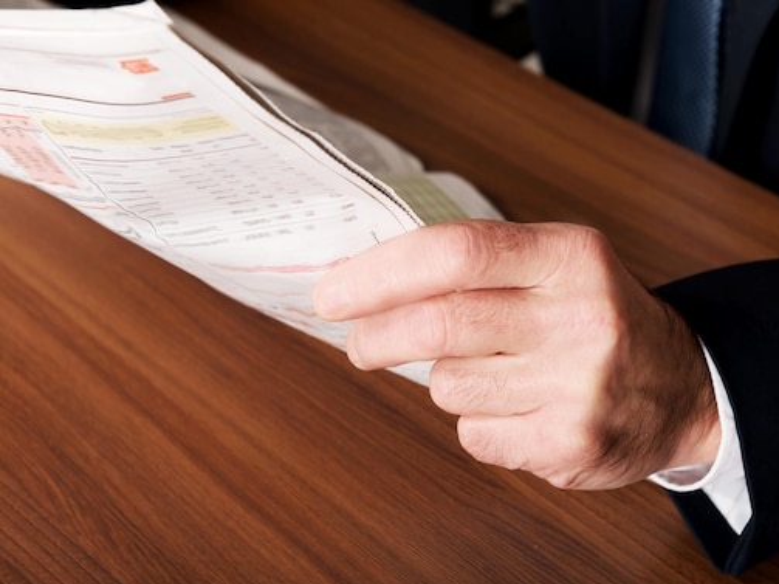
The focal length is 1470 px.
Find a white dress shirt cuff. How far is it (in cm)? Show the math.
Location: (722, 468)
Edge pixels: (702, 343), (734, 532)
Size in the image = √((734 - 702)² + (532 - 343)²) = 192 px
Real size ≈ 6.8 cm
Depth = focal length × real size / size in the image = 1470 × 6.8 / 192 = 52.1 cm
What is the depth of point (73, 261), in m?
0.59
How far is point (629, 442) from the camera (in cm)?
48.9
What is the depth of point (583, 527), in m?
0.51
